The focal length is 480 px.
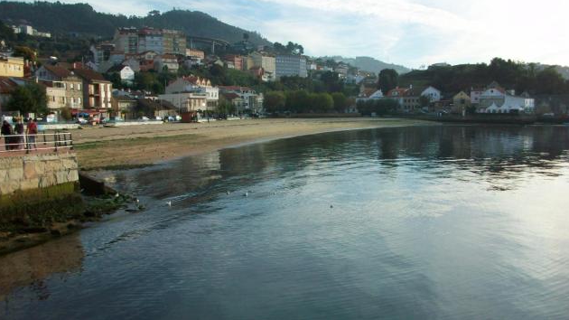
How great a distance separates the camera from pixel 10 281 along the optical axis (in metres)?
11.0

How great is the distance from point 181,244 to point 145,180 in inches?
436

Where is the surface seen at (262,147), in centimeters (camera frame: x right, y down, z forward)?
(-205, -113, 4475)

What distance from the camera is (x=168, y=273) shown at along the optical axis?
11.7m

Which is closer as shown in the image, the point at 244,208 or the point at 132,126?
the point at 244,208

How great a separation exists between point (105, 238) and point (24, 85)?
176 feet

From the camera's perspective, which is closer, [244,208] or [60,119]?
[244,208]

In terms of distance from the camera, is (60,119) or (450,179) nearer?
(450,179)

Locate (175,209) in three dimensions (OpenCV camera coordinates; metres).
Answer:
(-4.11, 1.86, 18.21)

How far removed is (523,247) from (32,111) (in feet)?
189

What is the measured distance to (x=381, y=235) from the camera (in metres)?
14.9

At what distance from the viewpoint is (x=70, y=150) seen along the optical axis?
17.1 meters

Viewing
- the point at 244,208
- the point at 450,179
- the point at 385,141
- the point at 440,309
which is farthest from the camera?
the point at 385,141

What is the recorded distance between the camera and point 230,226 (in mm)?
15903

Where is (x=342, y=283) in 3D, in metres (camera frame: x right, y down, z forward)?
(1.33, 2.82, 11.03)

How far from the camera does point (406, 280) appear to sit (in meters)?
11.2

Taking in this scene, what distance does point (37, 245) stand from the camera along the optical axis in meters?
13.4

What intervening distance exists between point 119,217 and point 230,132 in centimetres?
4651

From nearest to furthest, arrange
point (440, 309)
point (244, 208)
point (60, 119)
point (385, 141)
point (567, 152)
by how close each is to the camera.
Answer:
point (440, 309)
point (244, 208)
point (567, 152)
point (385, 141)
point (60, 119)

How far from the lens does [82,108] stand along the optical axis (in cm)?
7706

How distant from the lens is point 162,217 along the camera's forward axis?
55.6 feet

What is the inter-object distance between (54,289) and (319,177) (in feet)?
57.8

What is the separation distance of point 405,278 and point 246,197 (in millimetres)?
10364
